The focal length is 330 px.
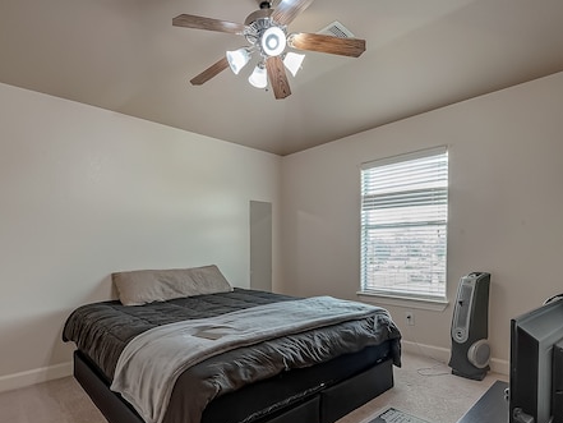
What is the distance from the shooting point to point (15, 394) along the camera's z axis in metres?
2.42

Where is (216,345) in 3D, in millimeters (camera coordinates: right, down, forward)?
(-359, 730, 1734)

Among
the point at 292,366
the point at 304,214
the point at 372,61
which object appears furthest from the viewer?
the point at 304,214

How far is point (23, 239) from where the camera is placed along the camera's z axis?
2689 millimetres

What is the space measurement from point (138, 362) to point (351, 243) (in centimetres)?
304

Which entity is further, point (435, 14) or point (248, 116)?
point (248, 116)

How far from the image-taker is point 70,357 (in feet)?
9.37

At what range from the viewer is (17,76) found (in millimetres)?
2647

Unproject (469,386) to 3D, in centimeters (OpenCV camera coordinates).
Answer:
(154, 147, 289)

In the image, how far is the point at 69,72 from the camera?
2763 mm

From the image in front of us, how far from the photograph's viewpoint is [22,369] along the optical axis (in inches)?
102

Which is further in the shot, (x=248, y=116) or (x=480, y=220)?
(x=248, y=116)

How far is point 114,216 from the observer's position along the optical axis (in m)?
3.32

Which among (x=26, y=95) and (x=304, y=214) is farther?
(x=304, y=214)

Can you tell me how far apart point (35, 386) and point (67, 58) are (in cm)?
280

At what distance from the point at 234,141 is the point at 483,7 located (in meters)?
2.83

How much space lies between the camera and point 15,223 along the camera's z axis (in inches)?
105

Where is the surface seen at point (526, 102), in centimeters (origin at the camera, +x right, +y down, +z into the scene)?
(208, -92, 321)

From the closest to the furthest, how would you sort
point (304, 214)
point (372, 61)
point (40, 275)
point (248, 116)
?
1. point (40, 275)
2. point (372, 61)
3. point (248, 116)
4. point (304, 214)

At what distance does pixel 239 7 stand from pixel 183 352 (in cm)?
233

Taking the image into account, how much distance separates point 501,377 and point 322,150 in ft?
10.2

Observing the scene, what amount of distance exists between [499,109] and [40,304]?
452 cm

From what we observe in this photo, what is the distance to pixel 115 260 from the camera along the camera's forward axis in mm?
3295
